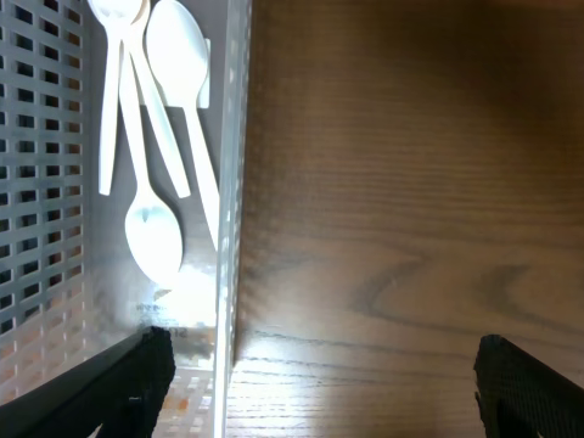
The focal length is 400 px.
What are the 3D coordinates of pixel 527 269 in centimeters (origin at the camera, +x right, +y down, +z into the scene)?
(17.4, 3.7, 27.8)

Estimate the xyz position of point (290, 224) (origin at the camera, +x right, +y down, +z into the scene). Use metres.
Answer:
(0.000, 0.004, 0.280)

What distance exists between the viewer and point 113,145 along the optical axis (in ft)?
0.89

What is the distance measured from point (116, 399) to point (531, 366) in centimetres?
7.8

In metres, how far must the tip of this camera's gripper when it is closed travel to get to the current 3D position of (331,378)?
0.22

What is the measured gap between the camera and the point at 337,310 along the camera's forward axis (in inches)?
11.37

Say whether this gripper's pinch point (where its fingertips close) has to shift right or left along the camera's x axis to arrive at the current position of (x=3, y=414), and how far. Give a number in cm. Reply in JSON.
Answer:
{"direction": "left", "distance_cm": 5.1}

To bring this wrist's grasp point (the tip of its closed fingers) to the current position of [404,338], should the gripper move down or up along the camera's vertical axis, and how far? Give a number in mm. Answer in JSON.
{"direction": "down", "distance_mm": 55}

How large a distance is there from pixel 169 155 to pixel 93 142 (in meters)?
0.05

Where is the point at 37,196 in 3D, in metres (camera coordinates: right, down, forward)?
(-0.144, -0.013, 0.233)

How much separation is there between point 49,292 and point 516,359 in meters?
0.26

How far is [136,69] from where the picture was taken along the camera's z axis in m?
0.26

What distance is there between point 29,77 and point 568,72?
0.33 meters

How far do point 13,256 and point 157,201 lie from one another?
3.35 inches

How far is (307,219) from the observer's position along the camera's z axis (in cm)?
27.9

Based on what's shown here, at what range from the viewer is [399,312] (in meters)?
0.29

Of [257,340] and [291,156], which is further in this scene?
[257,340]

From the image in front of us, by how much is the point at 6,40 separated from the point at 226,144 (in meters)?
0.12

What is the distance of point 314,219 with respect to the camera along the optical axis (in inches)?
10.99

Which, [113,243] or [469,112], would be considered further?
[113,243]

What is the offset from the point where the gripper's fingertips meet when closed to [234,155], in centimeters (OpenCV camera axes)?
(-3.9, -7.0, 13.0)

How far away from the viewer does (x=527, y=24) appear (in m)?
0.25

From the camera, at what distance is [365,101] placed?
266 millimetres

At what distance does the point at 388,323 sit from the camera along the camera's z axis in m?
0.29
